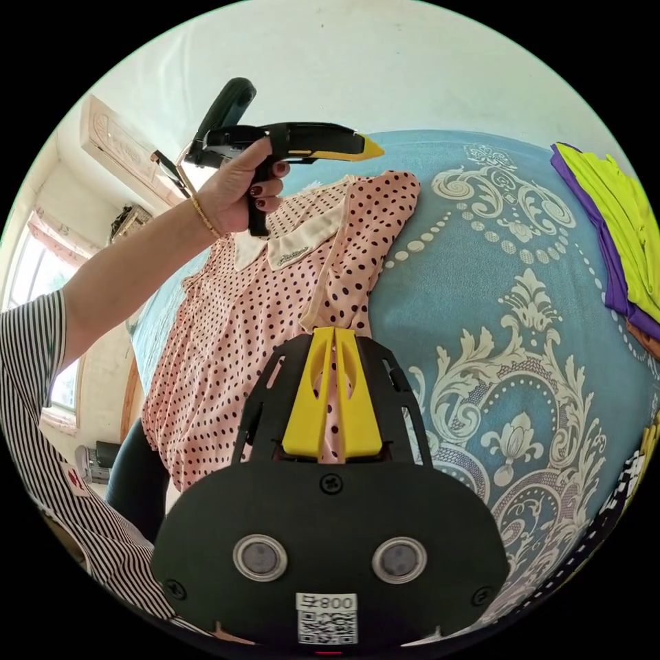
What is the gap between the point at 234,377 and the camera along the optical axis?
0.854ft

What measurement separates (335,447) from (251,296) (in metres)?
0.265

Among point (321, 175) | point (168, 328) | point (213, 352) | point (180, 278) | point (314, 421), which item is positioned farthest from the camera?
point (180, 278)

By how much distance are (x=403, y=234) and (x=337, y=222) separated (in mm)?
112

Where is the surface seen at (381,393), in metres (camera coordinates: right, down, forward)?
(0.021, 0.024, 0.078)

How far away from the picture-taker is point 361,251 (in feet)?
0.705

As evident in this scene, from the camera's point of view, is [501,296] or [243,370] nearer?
[501,296]

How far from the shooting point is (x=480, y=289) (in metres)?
0.163

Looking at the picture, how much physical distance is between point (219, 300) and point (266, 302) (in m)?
0.156

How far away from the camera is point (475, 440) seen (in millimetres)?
123

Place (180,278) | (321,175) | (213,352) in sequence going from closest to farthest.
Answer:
(213,352)
(321,175)
(180,278)

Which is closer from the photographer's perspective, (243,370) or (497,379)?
(497,379)

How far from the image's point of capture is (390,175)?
227 millimetres

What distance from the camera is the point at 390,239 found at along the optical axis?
0.723 ft

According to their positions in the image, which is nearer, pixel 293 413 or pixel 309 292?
pixel 293 413

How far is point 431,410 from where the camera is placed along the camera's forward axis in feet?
0.493

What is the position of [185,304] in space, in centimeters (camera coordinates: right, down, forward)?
(-41.8, -9.2, 45.5)

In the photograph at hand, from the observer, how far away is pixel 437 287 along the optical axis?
185 millimetres

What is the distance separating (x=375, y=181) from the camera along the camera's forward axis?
0.232 m

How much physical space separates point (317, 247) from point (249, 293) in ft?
0.470

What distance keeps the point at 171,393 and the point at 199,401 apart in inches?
6.26

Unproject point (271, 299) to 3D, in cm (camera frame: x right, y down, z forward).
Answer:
(-9.4, -5.8, 28.8)

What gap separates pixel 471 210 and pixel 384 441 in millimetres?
309
